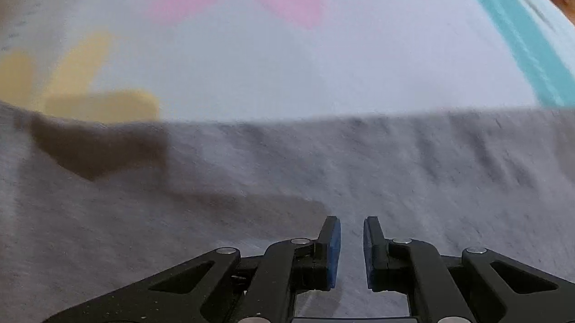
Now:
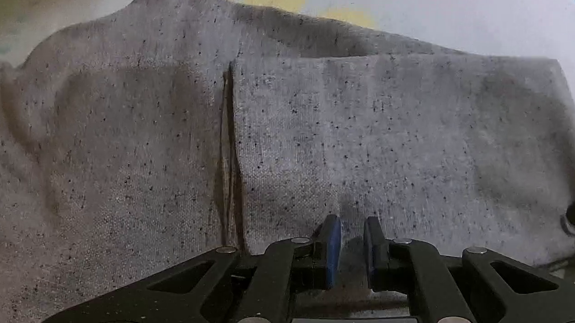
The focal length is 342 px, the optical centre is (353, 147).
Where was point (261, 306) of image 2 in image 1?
on the gripper
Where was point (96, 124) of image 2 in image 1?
out of view
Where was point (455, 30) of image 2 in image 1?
[263, 101]
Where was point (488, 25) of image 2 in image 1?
[322, 78]
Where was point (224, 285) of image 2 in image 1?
on the gripper
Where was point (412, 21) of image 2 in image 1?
[202, 101]
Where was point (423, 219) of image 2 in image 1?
out of view
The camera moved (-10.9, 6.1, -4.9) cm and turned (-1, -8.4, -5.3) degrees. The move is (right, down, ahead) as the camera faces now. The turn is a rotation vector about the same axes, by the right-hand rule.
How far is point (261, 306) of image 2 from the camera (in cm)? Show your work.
Same point in image 1: it moves with the camera, so can't triangulate
Depth ~ 6.5 cm
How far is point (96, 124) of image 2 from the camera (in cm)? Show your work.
Same point in image 1: out of view, so can't triangulate
Depth ~ 14.4 cm
